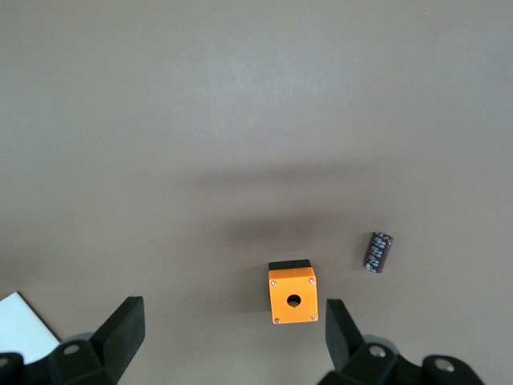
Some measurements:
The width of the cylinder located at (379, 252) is 3.2 cm.
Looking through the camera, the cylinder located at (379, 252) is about 49.9 cm away.
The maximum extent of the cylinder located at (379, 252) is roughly 6.7 cm.
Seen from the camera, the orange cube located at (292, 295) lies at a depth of 49.7 cm.
